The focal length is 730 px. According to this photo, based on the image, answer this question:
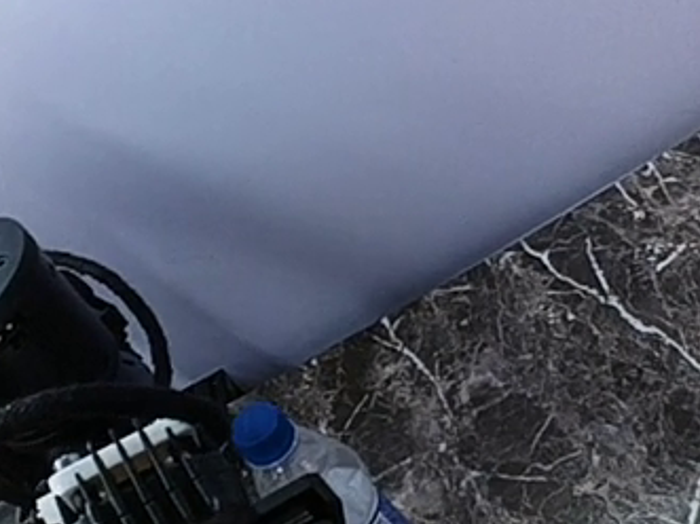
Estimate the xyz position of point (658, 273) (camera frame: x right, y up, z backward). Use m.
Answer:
(0.275, -0.011, -0.607)

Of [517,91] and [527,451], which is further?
[517,91]

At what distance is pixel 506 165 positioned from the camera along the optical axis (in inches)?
28.79

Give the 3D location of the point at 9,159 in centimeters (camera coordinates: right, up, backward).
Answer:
(-30.8, 9.2, -60.4)

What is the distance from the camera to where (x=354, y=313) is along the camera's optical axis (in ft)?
2.571

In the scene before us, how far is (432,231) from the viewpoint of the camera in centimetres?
75.1

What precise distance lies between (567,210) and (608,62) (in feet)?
0.527

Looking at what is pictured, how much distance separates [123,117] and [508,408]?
41.6 cm

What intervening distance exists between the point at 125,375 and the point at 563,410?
406 mm

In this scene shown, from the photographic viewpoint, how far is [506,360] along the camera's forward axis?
0.622 meters

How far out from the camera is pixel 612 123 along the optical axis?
73.5cm

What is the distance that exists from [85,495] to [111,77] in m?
0.528

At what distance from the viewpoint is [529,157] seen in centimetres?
73.3

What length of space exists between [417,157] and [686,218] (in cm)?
26.8

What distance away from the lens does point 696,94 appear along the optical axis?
2.437 feet

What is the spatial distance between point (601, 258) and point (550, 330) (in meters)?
0.092

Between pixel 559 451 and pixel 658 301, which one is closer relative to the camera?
pixel 559 451

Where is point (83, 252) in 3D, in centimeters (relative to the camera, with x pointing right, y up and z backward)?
(-25.7, 0.9, -67.0)

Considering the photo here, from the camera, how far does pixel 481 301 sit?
0.690 meters

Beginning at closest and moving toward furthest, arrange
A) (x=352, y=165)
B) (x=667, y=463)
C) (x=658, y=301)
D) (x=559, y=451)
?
1. (x=667, y=463)
2. (x=559, y=451)
3. (x=658, y=301)
4. (x=352, y=165)

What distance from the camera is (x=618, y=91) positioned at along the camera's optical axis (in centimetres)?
71.8

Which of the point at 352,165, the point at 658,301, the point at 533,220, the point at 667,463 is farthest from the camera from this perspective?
the point at 533,220

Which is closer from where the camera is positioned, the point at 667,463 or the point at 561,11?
the point at 667,463
